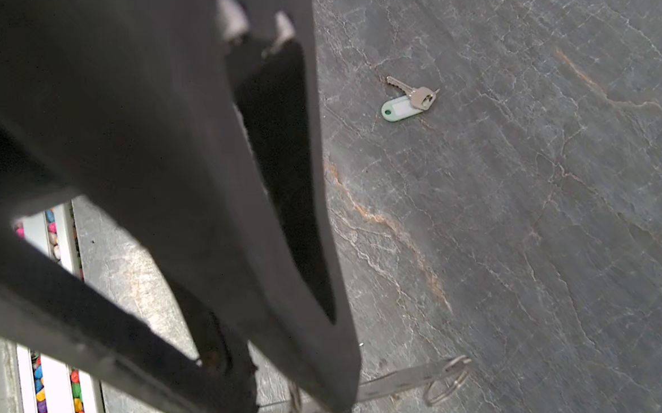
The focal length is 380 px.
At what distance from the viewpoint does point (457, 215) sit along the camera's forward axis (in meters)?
0.360

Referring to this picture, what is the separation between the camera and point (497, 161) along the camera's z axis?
0.381 metres

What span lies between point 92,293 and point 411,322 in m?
0.296

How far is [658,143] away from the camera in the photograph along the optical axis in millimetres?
395

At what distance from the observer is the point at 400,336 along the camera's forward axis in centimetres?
31.8

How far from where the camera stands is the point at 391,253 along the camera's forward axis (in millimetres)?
344

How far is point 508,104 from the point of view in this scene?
15.93 inches

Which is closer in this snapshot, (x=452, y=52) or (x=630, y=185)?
(x=630, y=185)

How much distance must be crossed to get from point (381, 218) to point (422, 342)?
0.355 feet

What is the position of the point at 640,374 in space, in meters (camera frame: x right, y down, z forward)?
(0.249, 0.129, 0.317)

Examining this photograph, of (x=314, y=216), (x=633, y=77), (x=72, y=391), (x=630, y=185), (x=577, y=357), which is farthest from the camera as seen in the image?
(x=633, y=77)

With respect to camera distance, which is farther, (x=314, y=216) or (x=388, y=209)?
(x=388, y=209)

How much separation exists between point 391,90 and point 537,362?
0.269 meters

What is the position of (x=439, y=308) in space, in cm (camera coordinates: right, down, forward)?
(9.3, 8.2, 32.8)

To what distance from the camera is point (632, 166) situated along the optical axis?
384 mm

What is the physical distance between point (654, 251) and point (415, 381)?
241mm

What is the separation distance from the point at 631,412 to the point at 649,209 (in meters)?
0.169

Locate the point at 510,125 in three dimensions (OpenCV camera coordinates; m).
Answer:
(0.173, -0.072, 0.396)

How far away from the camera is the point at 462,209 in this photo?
0.362 metres

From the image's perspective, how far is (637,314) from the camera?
0.334 m

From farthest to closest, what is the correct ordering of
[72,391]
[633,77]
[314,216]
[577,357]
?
[633,77] > [577,357] > [72,391] > [314,216]

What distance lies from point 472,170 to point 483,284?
102mm

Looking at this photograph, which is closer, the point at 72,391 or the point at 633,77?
the point at 72,391
